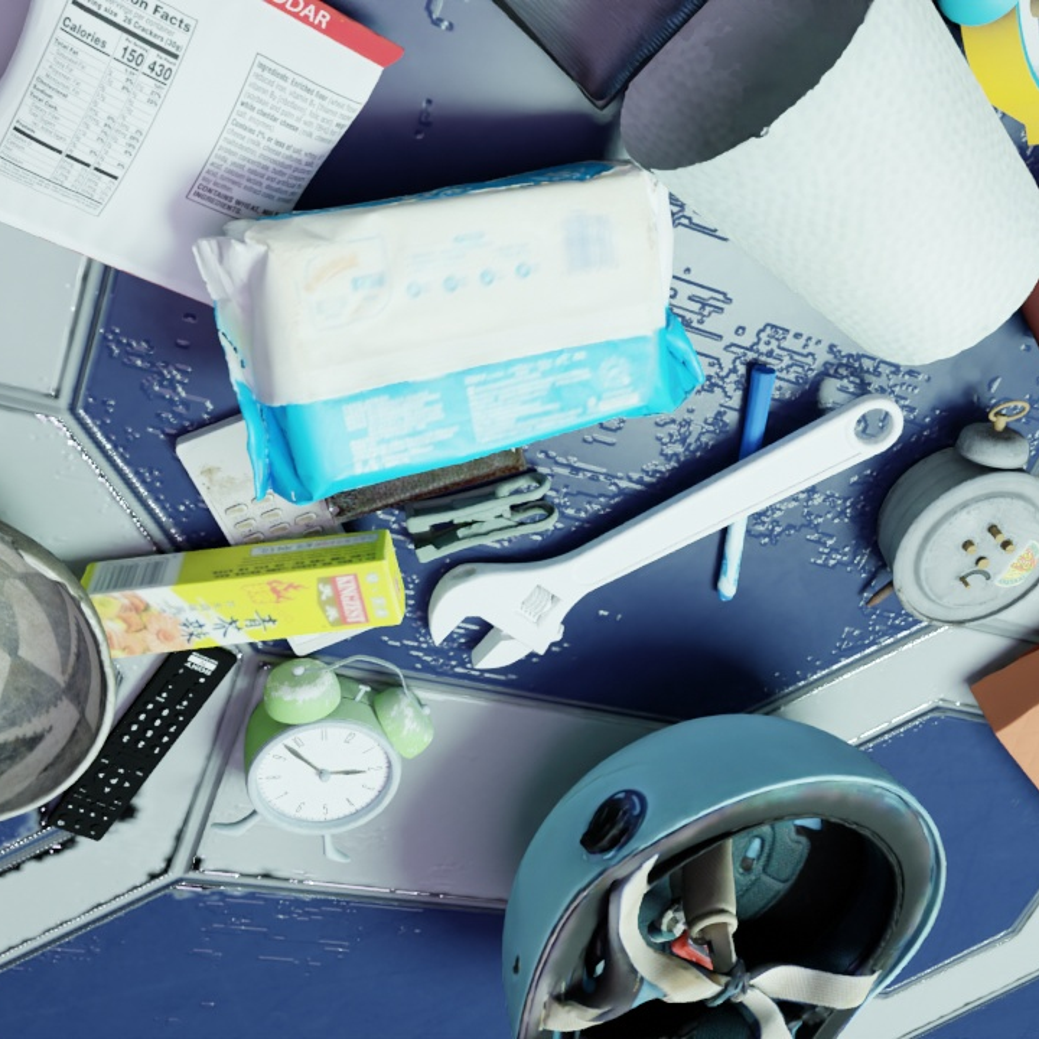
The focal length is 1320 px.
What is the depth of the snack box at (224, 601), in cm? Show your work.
Endpoints: (95, 610), (401, 573)
Physical span ≈ 14.9 cm
Span in pixels = √((401 - 95)² + (610 - 573)²) = 308 px
Distance = focal length · physical span / span in pixels = 1320 · 14.9 / 308 = 63.9 cm
